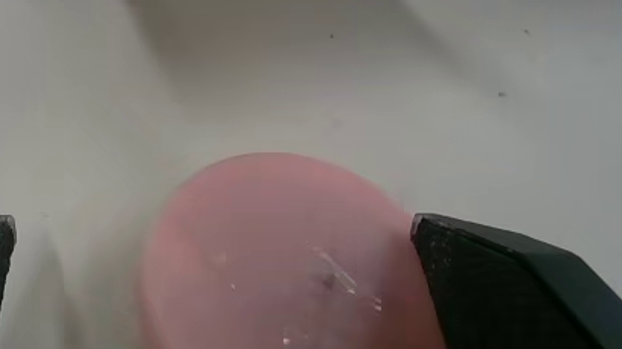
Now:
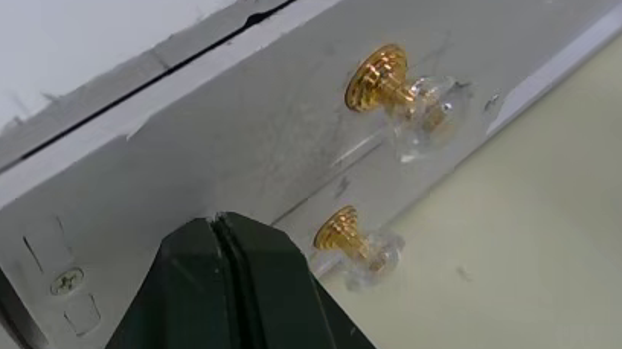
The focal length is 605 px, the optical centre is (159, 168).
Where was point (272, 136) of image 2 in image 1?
out of view
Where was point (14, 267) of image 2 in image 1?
out of view
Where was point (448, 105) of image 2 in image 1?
out of view
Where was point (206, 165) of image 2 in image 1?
out of view
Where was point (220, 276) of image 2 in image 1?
on the gripper
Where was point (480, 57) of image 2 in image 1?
out of view
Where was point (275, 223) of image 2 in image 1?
out of view
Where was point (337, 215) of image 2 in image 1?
out of view
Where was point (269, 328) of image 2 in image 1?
on the gripper
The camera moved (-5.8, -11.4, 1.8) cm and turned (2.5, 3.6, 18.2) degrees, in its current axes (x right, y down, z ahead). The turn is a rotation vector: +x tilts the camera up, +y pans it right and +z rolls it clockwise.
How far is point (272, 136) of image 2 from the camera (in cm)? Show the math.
Same point in image 1: out of view, so can't triangulate
Depth by eye ≈ 9.4 cm
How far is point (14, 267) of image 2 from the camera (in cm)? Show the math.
Same point in image 1: out of view, so can't triangulate
Depth by eye ≈ 7.8 cm
